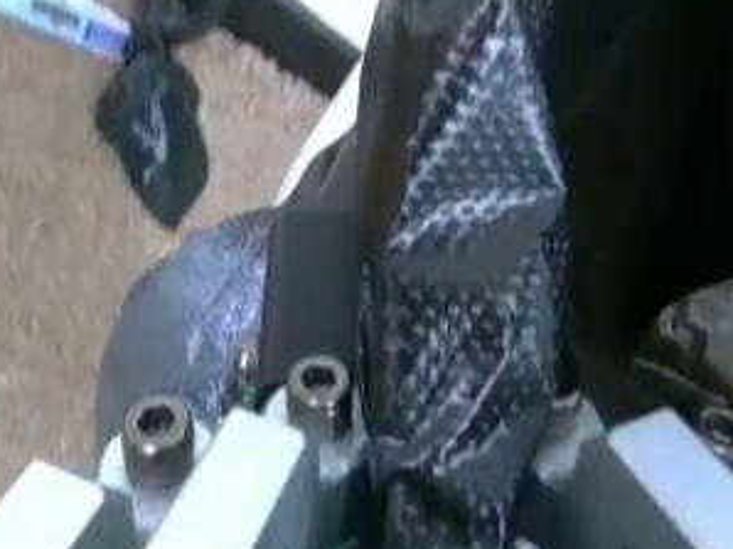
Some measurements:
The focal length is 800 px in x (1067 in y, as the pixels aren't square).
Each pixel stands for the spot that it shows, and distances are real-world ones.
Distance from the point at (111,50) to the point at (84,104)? 3.5 centimetres
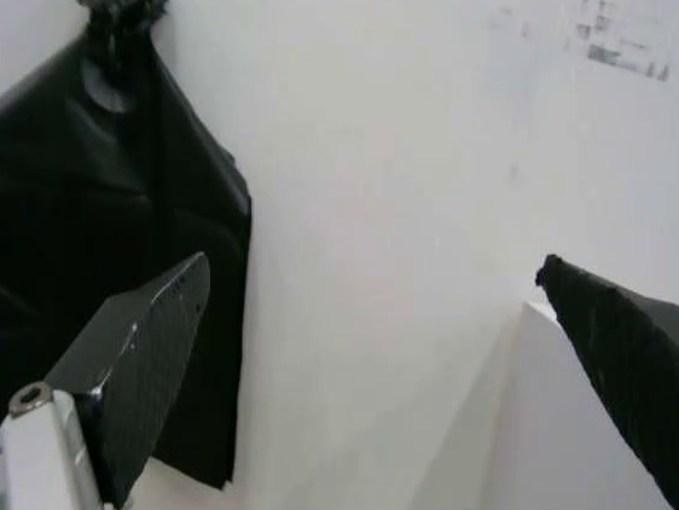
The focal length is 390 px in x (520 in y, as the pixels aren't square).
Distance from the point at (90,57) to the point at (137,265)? 16.3 centimetres
